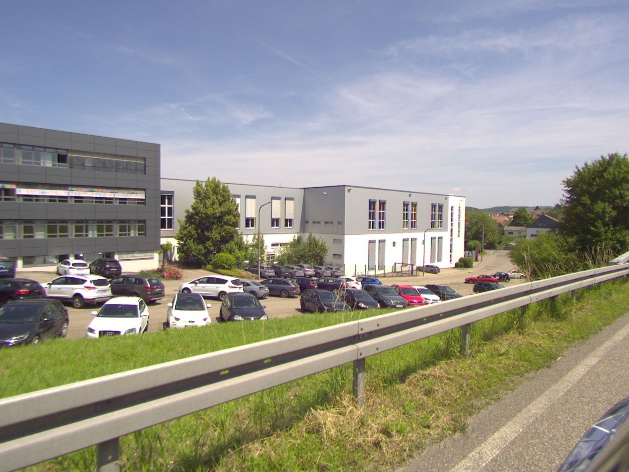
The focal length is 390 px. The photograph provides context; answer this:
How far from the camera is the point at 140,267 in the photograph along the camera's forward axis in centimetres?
4171

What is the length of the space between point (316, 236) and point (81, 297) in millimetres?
51450

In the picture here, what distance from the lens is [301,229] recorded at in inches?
2827

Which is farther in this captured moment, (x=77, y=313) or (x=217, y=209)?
(x=217, y=209)

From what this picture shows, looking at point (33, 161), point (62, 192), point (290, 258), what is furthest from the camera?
point (290, 258)

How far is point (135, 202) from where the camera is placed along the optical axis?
41.1 m

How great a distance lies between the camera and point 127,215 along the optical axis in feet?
132

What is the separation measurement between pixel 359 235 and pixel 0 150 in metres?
50.5

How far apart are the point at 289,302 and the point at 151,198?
74.2 ft

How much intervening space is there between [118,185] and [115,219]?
134 inches

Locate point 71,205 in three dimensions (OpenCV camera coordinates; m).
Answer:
(-23.53, -2.85, 36.55)

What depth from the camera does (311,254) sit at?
5920cm

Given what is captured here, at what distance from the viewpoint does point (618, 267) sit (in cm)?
1020

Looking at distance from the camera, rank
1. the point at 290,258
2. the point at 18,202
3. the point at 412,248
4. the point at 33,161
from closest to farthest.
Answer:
the point at 18,202, the point at 33,161, the point at 290,258, the point at 412,248

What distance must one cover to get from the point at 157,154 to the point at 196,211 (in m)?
9.35

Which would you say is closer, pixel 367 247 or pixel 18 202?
pixel 18 202

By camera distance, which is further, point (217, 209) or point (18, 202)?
point (217, 209)

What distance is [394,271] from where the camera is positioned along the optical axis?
75959mm

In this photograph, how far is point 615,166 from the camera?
1540 inches

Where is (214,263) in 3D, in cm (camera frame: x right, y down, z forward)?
(-1207, 318, 4687)

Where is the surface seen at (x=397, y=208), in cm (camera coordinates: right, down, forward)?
(1559, -510, 7591)

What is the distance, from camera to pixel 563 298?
6975 mm

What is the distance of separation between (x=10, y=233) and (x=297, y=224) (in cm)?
4457
